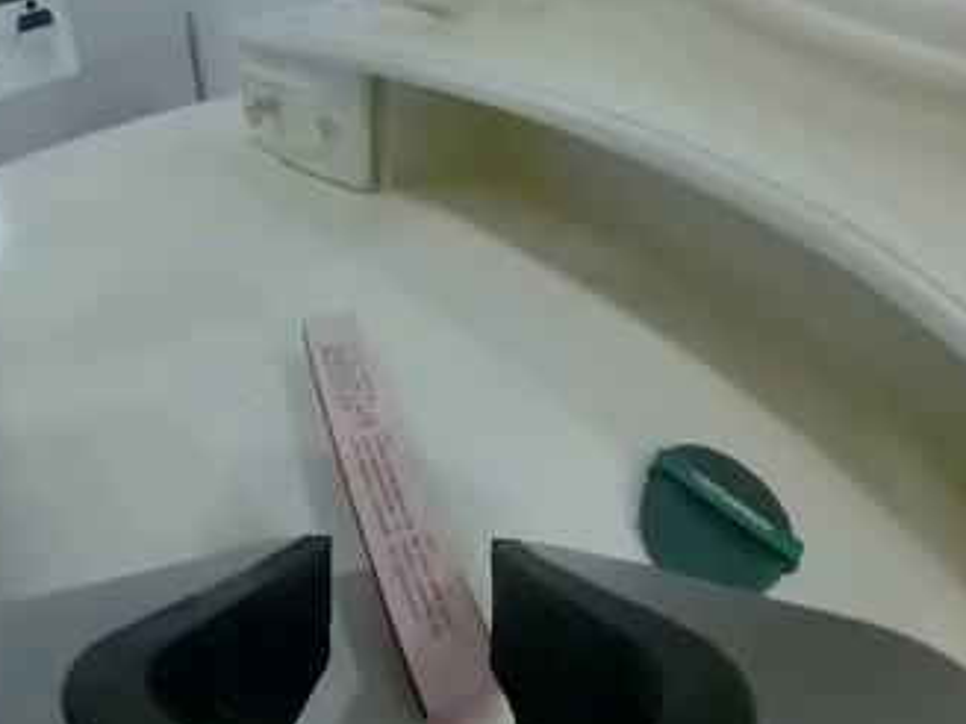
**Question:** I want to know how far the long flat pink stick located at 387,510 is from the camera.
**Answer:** 11.1cm.

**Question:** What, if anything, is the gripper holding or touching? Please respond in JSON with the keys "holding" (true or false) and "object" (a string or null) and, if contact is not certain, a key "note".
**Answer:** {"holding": false, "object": null, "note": "A pink strip lies between the open fingers; contact is not certain."}

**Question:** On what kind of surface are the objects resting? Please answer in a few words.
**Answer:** A smooth, white surface

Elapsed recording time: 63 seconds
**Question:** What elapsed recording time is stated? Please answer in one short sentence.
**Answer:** The stated elapsed recording time is 63 seconds.

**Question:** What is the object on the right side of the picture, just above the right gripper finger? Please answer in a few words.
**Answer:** A round, dark green cap-like object with a raised bar

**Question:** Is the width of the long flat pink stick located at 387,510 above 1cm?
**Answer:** Yes.

